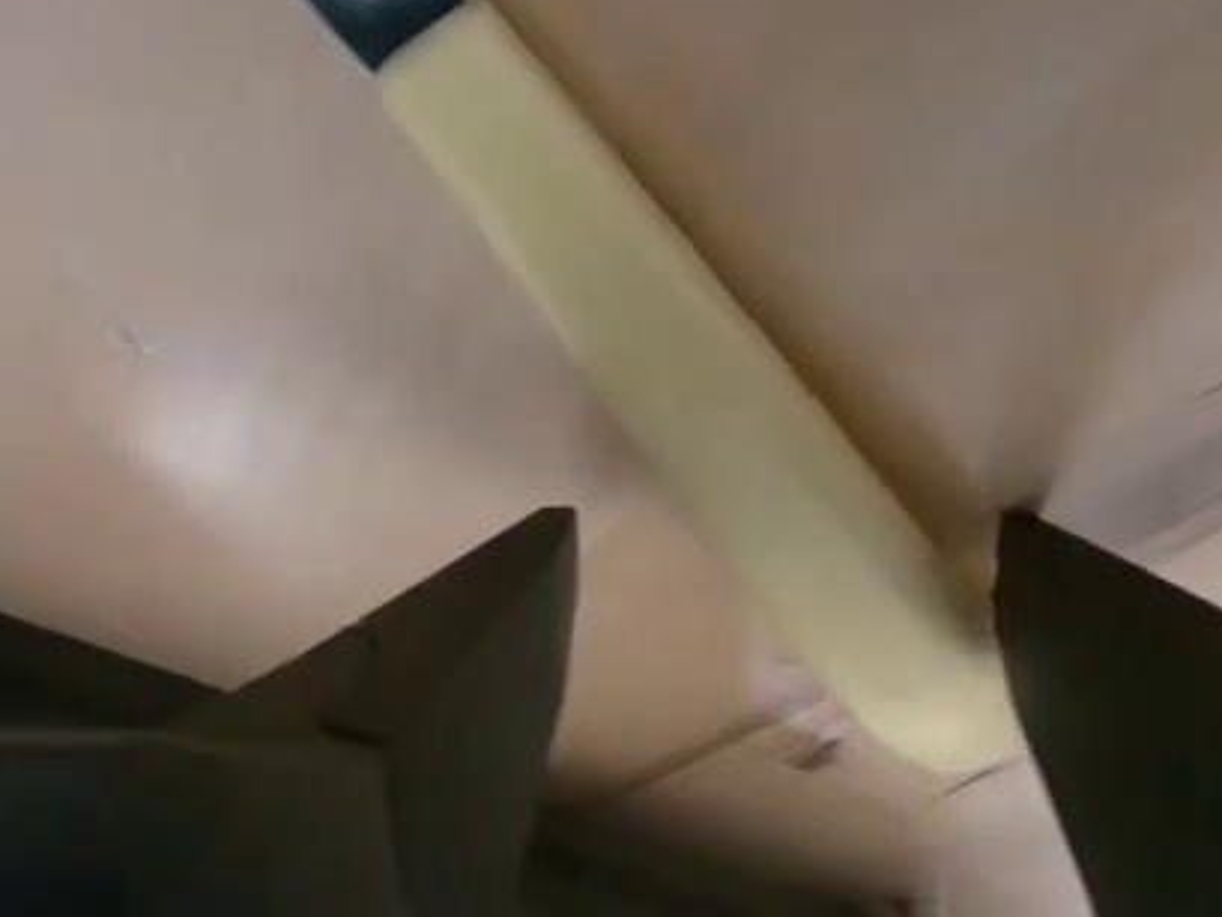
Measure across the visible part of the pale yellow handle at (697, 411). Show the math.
Real span ≈ 1.5 cm
Opposite edges: (647, 452), (775, 349)
Apparent span = √((775 − 647)² + (452 − 349)²) = 164 px
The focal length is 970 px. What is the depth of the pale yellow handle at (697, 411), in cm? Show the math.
Distance from the camera = focal length × real span / apparent span = 970 × 1.5 / 164 = 8.9 cm
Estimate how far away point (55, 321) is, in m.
0.10
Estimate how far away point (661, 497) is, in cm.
11.1
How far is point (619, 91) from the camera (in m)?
0.07
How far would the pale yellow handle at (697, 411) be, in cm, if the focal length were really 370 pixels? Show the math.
Distance from the camera = focal length × real span / apparent span = 370 × 1.5 / 164 = 3.4 cm
